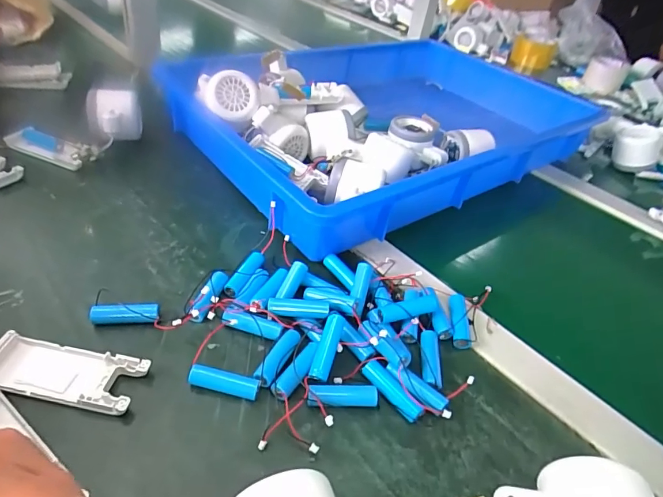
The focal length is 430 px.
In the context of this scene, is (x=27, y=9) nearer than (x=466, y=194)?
No

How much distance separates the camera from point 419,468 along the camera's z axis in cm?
28.6

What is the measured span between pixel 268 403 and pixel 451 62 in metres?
0.701

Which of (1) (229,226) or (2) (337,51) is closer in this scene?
(1) (229,226)

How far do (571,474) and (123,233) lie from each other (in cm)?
40.3

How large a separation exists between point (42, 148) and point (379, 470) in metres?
0.493

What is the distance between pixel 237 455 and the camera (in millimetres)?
273

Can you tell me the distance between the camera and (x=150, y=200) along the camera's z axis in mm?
453

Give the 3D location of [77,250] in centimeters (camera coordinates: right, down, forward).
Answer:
(-23.0, 0.2, 38.4)

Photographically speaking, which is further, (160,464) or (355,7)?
(355,7)

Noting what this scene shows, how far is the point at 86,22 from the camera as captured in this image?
82.4 cm

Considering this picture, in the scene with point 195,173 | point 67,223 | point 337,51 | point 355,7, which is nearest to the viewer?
point 67,223

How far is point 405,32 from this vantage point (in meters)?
1.120

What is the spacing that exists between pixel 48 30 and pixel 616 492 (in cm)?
96.0

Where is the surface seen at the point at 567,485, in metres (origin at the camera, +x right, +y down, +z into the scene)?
(0.134, 0.135, 0.253)

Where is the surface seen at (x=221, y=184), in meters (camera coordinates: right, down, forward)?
(-0.127, -0.074, 0.496)

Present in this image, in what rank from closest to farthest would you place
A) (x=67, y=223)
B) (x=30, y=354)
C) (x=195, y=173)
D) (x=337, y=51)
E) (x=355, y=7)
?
(x=30, y=354) < (x=67, y=223) < (x=195, y=173) < (x=337, y=51) < (x=355, y=7)

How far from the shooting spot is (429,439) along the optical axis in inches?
11.88

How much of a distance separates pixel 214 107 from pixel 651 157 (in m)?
0.623

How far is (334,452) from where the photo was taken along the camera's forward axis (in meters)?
0.285

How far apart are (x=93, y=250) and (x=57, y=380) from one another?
0.134m

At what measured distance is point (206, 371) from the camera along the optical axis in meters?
0.302

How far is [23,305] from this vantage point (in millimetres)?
336
